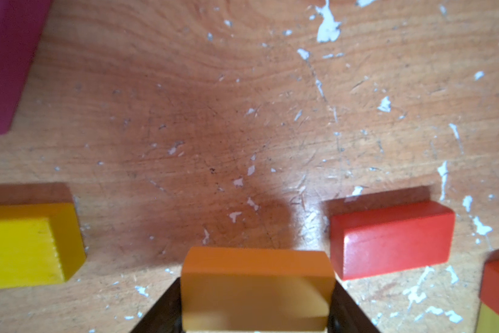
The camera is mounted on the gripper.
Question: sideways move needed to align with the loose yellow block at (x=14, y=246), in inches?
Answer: Maybe 3.8 in to the left.

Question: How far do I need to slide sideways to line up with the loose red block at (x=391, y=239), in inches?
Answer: About 2.7 in to the right, I think.

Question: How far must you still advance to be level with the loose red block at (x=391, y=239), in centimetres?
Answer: Roughly 1.4 cm ahead of the tips.

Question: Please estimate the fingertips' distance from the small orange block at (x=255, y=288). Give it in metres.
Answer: About 0.018 m.

